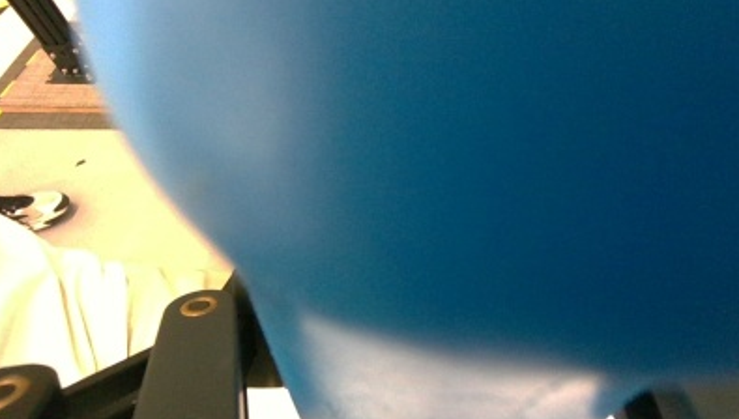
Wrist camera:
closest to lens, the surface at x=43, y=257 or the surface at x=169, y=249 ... the surface at x=43, y=257
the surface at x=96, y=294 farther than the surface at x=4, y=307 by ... 0.2 ft
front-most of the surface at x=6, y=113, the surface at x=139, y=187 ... the surface at x=139, y=187
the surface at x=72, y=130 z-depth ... 5.2 ft
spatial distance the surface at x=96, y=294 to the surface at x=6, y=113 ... 5.9 ft
